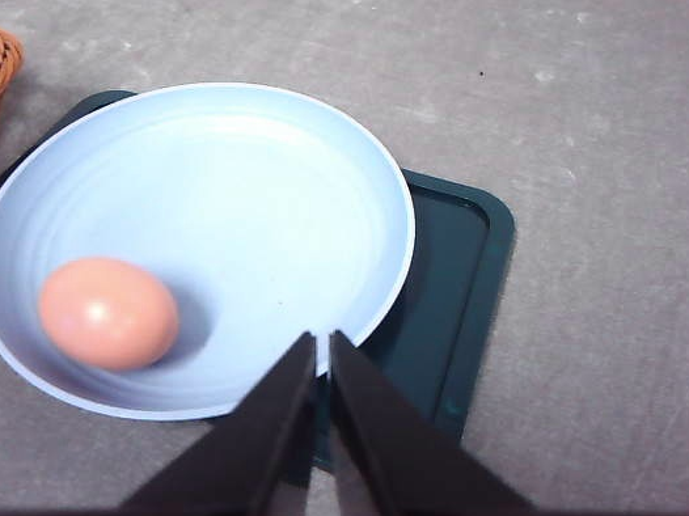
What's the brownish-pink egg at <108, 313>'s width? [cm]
About 5.3 cm, judging by the image.

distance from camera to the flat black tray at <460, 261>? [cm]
It's 29.2 cm away.

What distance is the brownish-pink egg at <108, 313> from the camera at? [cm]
Its depth is about 22.6 cm.

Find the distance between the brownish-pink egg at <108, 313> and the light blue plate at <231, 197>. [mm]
Close to 106 mm.

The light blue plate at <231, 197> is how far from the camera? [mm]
The depth is 315 mm.

